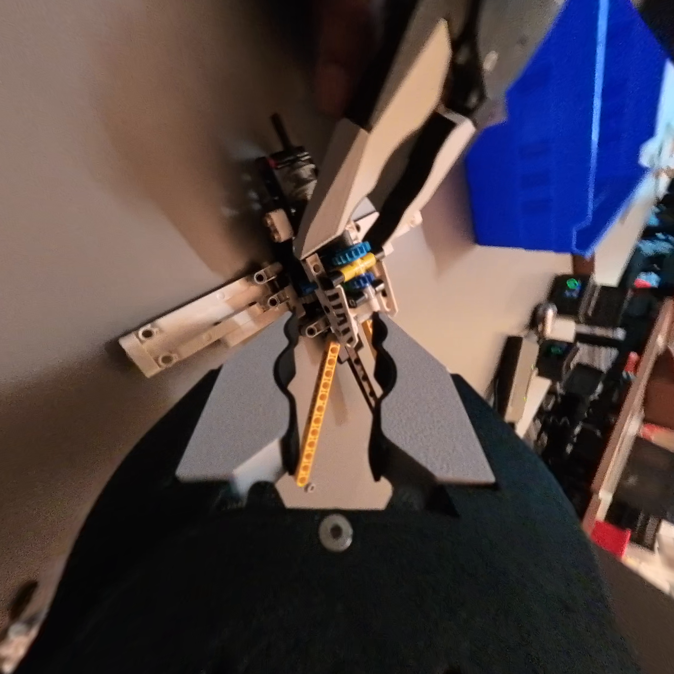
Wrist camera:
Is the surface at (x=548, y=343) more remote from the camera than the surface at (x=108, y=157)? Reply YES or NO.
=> YES
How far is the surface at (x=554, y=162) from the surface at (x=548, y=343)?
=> Going straight from the surface at (x=554, y=162) to the surface at (x=548, y=343) covers 15.6in.
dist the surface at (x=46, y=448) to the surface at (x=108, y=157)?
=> As the crow flies, the surface at (x=46, y=448) to the surface at (x=108, y=157) is 5.5in.
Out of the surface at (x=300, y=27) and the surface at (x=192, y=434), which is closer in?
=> From the camera's viewpoint, the closer of the surface at (x=300, y=27) and the surface at (x=192, y=434) is the surface at (x=192, y=434).
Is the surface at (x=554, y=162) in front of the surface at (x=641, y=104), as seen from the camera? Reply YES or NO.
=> YES
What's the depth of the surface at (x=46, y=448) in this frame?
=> The distance from the camera to the surface at (x=46, y=448) is 5.4in.
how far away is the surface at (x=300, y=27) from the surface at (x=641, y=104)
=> The direct distance between the surface at (x=641, y=104) and the surface at (x=300, y=27) works out to 15.0in.
